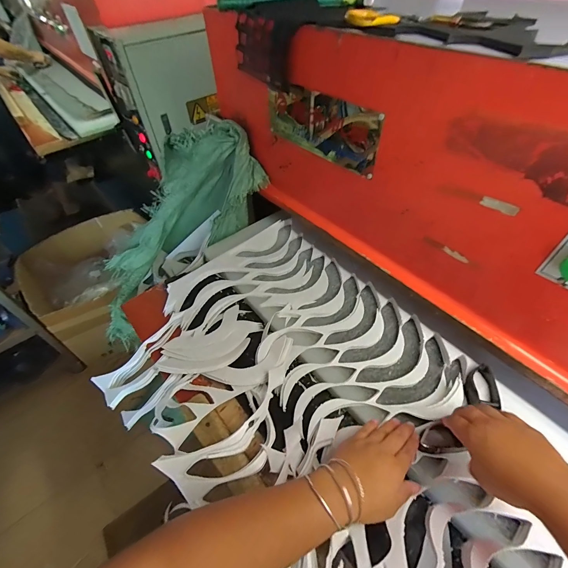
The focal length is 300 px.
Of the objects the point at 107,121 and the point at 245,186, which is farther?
the point at 107,121

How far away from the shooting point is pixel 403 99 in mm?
396

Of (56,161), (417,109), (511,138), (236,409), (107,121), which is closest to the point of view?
(511,138)

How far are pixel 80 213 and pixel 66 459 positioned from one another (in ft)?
5.44

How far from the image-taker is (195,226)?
0.89m

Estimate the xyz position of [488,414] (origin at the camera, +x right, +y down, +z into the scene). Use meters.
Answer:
(0.248, 0.159, 0.362)

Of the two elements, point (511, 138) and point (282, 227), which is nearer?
point (511, 138)

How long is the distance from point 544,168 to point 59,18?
1.92 m

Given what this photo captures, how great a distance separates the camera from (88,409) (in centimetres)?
134.8

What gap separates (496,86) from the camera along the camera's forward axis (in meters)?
0.32

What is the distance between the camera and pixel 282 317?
0.60 metres

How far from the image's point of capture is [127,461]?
1.33 metres

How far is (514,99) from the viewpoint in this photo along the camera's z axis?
1.021ft

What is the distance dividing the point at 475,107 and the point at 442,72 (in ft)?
0.18

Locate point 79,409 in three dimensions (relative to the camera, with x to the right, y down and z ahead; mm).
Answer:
(-929, 573, 1356)

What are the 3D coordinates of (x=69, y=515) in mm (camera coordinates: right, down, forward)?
(-876, 944, 1213)

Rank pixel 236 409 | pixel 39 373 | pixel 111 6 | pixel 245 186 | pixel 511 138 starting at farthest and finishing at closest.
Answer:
1. pixel 39 373
2. pixel 111 6
3. pixel 245 186
4. pixel 236 409
5. pixel 511 138

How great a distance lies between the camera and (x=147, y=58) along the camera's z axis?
86.8 centimetres

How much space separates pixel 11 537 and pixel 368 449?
156.2 centimetres

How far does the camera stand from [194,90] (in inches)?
40.44

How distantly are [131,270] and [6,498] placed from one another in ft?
4.02

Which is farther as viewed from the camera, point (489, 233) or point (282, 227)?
point (282, 227)

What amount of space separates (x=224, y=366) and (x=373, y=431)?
0.27 metres
